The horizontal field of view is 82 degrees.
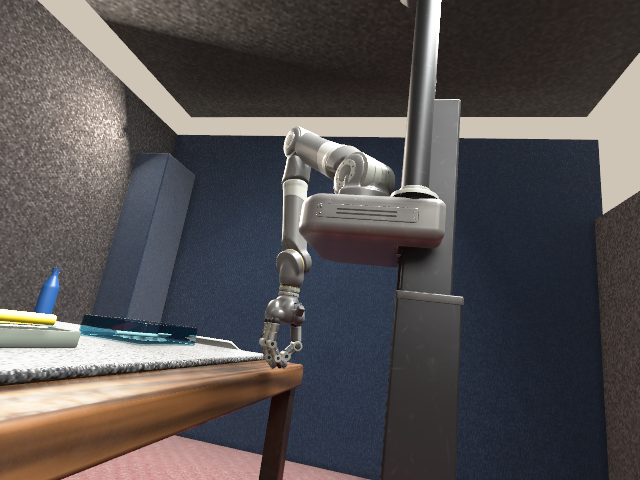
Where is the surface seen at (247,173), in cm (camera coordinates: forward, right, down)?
(308.6, -60.9, -55.8)

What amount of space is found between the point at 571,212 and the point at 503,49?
1169 millimetres

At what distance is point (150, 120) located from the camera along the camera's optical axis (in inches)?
117.83

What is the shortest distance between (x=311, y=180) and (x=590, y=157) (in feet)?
6.532

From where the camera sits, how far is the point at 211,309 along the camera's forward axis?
2.816 meters

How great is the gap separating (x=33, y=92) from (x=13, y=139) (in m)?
0.302

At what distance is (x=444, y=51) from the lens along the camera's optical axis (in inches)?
96.62

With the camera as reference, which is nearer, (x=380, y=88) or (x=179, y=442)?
(x=179, y=442)

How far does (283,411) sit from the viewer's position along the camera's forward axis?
4.323 ft

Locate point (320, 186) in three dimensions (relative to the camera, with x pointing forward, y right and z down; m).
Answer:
(2.915, 0.004, -0.424)

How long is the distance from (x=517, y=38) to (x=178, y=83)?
261.7 cm

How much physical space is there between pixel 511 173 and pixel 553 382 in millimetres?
1404

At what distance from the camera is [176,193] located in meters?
2.930

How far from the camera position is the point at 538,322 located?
2.341 m

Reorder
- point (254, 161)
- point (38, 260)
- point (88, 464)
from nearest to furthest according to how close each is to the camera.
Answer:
point (88, 464) → point (38, 260) → point (254, 161)

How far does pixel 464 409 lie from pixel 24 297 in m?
2.701

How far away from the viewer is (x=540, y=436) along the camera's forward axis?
2174 mm

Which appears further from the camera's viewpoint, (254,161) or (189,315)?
(254,161)

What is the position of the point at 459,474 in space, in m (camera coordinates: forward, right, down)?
(2.204, 0.837, 1.407)

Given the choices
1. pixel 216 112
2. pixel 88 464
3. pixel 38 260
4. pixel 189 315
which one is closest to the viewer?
pixel 88 464

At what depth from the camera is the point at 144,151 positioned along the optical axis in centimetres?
295.3

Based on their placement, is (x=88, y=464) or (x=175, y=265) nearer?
(x=88, y=464)

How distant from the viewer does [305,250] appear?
1.084 meters
